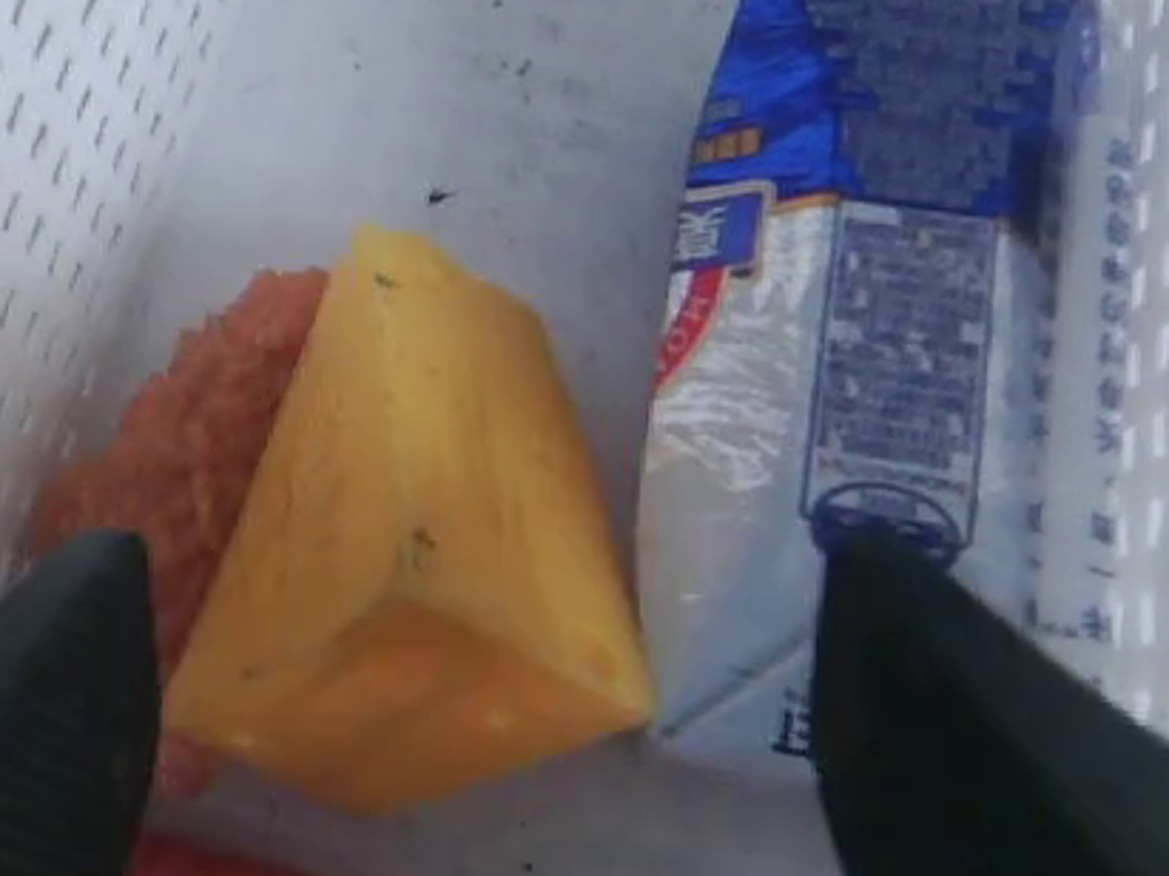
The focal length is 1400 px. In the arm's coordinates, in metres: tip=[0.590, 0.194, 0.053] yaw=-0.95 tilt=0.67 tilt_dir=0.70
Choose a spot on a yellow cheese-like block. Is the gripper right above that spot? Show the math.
Yellow cheese-like block: pixel (413, 632)
Going straight down, the gripper lands at: (505, 648)
Offset right in the image ≈ -0.010 m
Offset up in the image ≈ 0.002 m
Image right, in the arm's axes = (cos(yaw), sin(yaw)) = (cos(-0.95), sin(-0.95)) = (0.582, -0.813)
Image up, in the arm's axes = (-sin(yaw), cos(yaw)) = (0.813, 0.582)
Move = offset right × image right + offset up × image up = -0.010 × (0.582, -0.813) + 0.002 × (0.813, 0.582) = (-0.004, 0.009) m
New position = tip + move = (0.590, 0.194) + (-0.004, 0.009) = (0.586, 0.203) m
Length of the move = √((-0.004)² + 0.009²) = 0.010 m
Lined up (within 0.02 m)? 0.010 < 0.02, so yes
